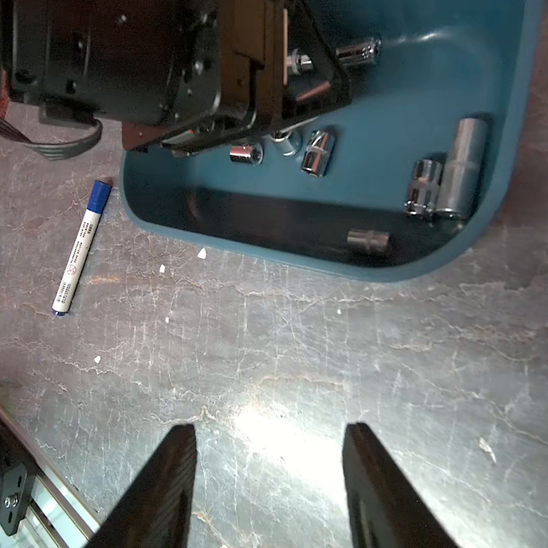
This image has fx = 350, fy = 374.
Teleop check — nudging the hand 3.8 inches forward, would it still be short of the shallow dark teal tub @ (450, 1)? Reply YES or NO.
YES

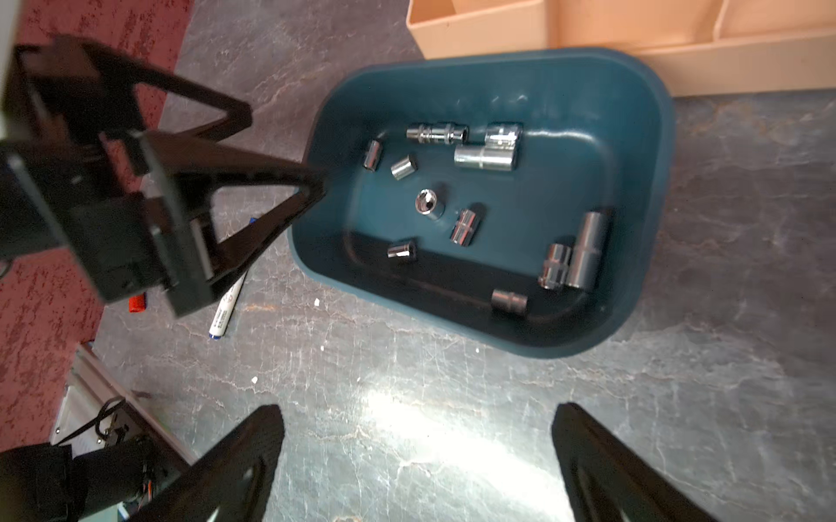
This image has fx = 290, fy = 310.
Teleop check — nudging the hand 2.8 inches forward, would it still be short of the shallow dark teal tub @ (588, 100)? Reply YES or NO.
YES

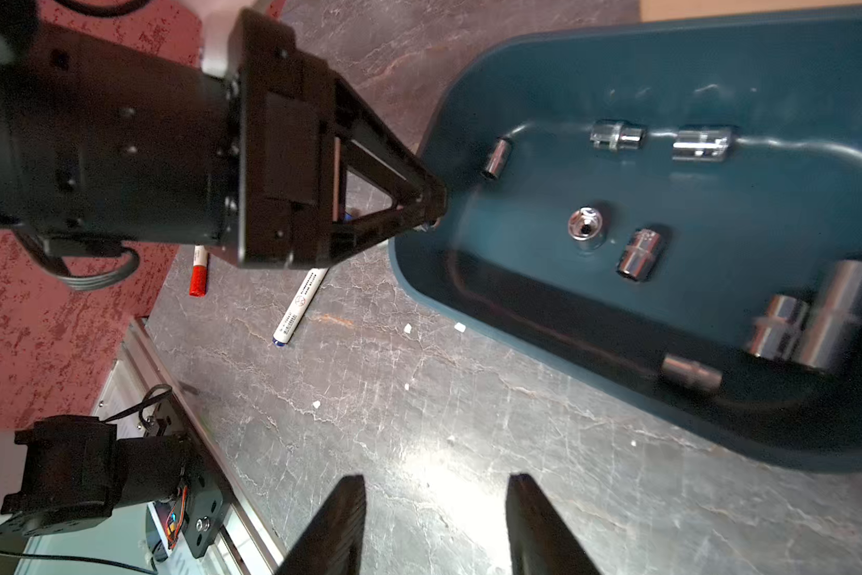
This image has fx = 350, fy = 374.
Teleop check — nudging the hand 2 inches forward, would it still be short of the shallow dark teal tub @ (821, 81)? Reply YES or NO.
YES

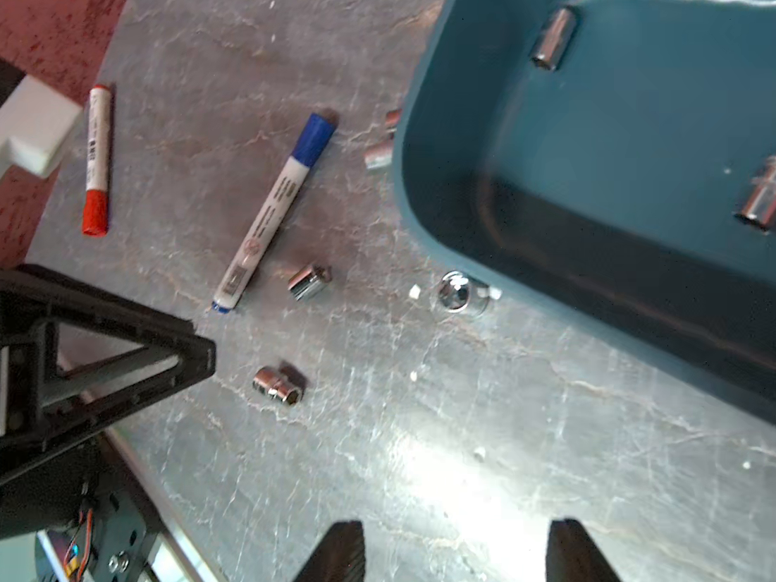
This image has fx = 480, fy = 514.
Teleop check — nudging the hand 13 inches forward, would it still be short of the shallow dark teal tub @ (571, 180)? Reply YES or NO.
NO

